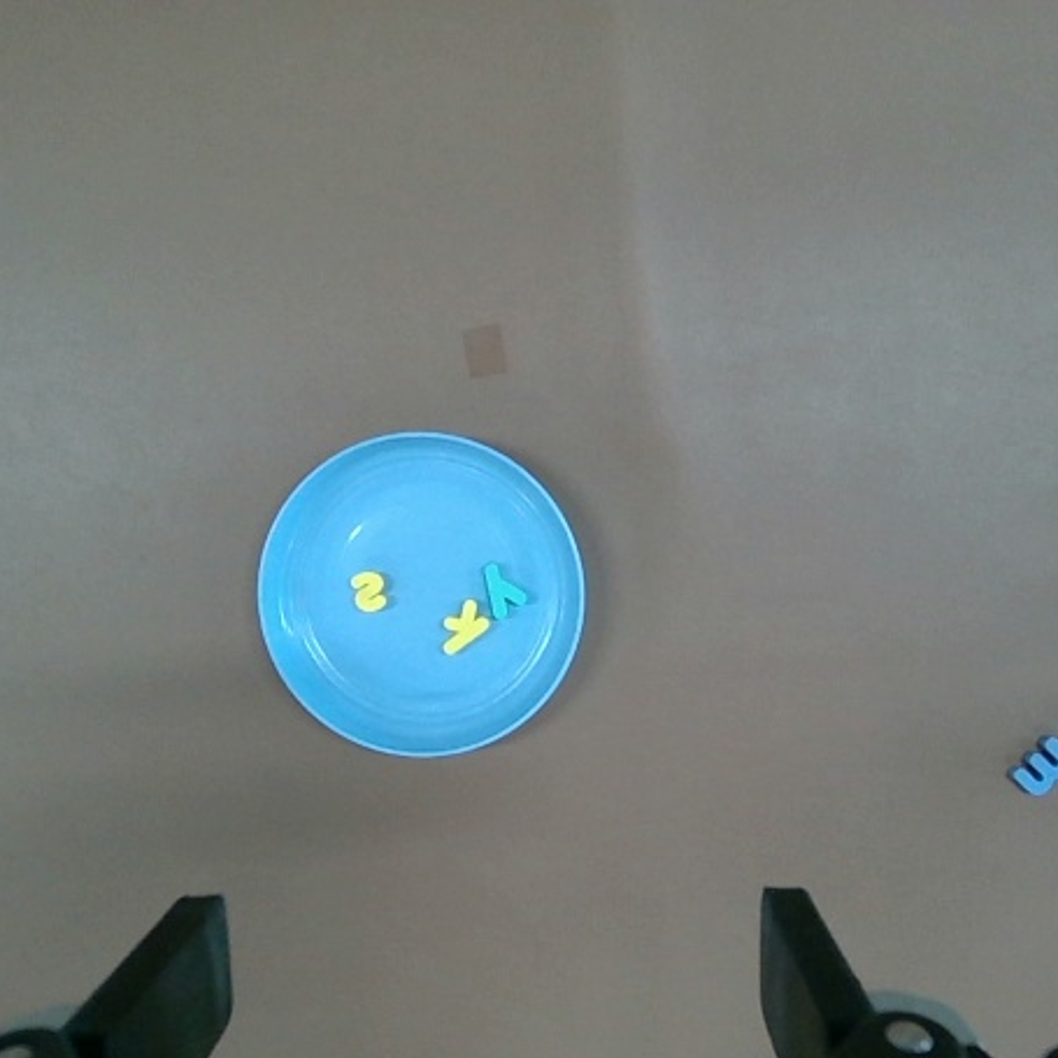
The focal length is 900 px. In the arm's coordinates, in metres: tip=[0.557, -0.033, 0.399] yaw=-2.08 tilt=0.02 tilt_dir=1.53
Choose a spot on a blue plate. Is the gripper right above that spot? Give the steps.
Blue plate: pixel (412, 510)
Where the gripper would land: (551, 606)
Error right in the picture ≈ -0.085 m
Error up in the picture ≈ 0.061 m
Picture right, in the arm's axes = (cos(yaw), sin(yaw)) = (cos(-2.08), sin(-2.08)) = (-0.487, -0.873)
Picture up, in the arm's axes = (-sin(yaw), cos(yaw)) = (0.873, -0.487)
Move = error right × picture right + error up × picture up = -0.085 × (-0.487, -0.873) + 0.061 × (0.873, -0.487) = (0.095, 0.044) m
Goal = tip + move = (0.557, -0.033) + (0.095, 0.044) = (0.652, 0.011) m
Length of the move = √(0.095² + 0.044²) = 0.105 m
Lined up (within 0.02 m)? 0.105 ≥ 0.02, so no
